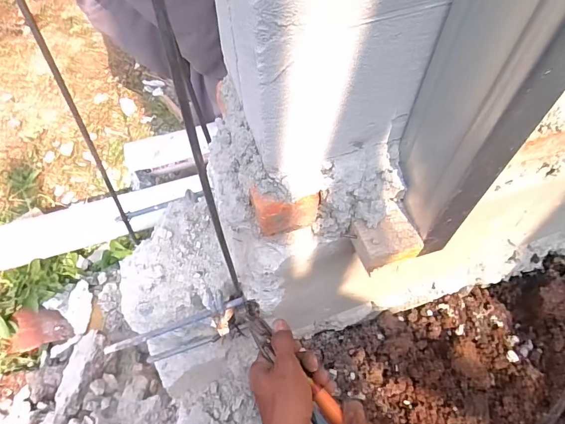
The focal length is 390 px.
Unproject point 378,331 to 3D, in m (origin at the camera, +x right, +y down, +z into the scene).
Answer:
(0.149, 0.185, 0.604)

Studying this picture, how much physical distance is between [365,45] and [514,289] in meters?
0.62

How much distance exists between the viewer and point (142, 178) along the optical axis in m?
0.85

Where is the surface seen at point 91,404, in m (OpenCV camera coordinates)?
(-0.359, 0.362, 0.737)

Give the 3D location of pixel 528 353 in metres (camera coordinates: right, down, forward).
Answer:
(0.415, 0.239, 0.661)

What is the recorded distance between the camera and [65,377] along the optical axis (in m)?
0.76

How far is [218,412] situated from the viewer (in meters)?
0.59

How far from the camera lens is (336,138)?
0.31 m

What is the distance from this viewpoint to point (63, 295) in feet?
3.10

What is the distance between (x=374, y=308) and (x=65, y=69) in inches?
55.66

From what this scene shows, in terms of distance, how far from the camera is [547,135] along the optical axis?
14.74 inches

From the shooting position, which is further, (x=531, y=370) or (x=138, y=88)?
(x=138, y=88)

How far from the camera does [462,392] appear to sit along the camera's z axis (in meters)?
0.56

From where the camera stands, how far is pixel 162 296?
48.3 centimetres

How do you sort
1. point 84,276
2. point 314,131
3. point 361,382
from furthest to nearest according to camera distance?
point 84,276 > point 361,382 > point 314,131

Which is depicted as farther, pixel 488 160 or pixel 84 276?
pixel 84 276

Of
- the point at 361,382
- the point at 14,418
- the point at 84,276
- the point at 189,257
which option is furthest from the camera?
the point at 84,276

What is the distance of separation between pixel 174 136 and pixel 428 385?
2.262 ft

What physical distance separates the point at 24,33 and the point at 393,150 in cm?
179.1

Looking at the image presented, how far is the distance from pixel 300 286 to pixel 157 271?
174mm

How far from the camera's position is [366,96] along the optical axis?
0.28m

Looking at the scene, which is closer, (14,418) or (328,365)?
(328,365)

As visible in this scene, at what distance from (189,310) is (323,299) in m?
0.17
